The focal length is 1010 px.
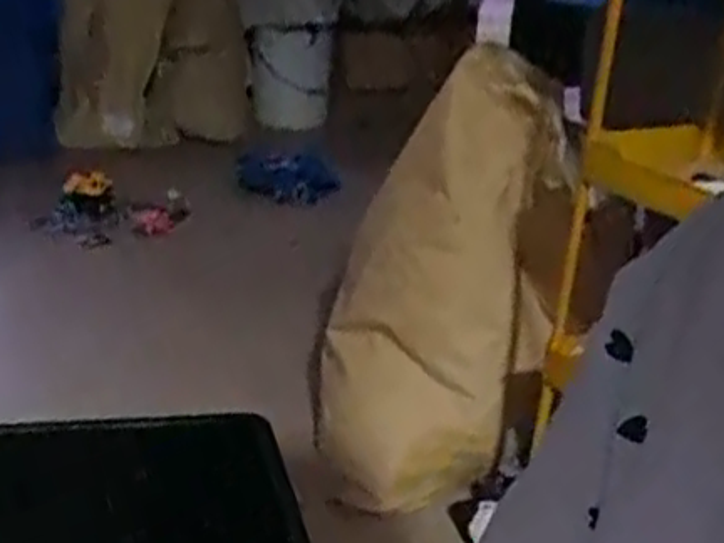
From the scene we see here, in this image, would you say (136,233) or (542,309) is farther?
(136,233)

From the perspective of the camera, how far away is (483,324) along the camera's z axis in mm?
1528

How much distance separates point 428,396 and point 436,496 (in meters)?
0.15

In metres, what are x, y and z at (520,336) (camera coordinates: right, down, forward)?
(0.235, 0.096, 1.505)

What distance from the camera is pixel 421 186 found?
146.8 centimetres

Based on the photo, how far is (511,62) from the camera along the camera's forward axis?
1520 mm

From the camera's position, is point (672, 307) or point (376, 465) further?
point (376, 465)

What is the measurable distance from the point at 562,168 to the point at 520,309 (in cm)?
22.2

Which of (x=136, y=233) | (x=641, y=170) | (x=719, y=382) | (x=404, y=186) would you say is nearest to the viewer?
(x=719, y=382)

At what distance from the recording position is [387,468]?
1.51m

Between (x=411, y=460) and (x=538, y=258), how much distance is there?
1.171ft

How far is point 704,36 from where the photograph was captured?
128.1cm

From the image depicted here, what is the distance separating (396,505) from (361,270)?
0.36 m

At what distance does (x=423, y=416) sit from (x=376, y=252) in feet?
0.85

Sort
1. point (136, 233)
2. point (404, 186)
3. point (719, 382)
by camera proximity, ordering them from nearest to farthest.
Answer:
point (719, 382)
point (404, 186)
point (136, 233)

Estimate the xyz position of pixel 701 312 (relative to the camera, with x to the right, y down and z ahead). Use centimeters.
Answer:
(9.2, 1.1, 27.8)

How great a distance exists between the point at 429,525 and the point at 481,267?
39.4 cm

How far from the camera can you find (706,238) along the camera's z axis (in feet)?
0.94

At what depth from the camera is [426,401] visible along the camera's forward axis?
152.7cm

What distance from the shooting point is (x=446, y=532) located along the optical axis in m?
1.52

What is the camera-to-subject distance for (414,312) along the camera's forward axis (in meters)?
1.50

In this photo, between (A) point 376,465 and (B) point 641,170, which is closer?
(B) point 641,170

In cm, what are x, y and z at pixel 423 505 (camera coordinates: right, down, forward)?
(9.2, 35.2, 151.8)
